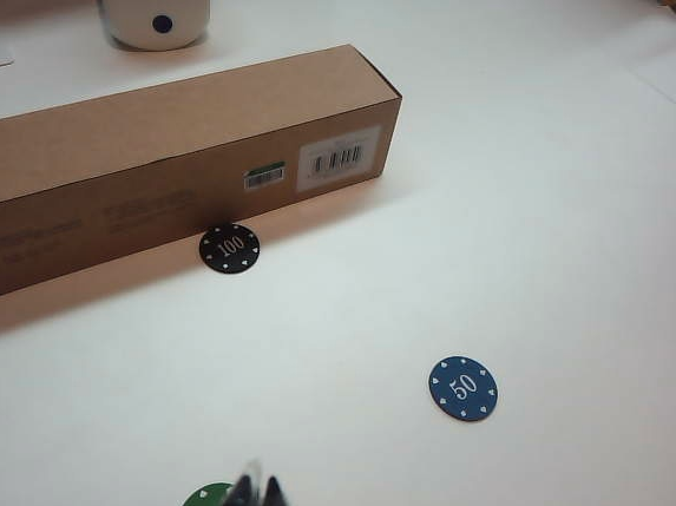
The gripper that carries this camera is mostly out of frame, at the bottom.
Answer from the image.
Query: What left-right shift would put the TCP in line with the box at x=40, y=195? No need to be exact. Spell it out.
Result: left: one hundred twenty-nine millimetres
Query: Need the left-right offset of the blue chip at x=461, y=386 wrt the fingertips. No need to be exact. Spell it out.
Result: right: ninety-five millimetres
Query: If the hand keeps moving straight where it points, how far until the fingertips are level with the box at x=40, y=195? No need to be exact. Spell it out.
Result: one hundred ninety-six millimetres
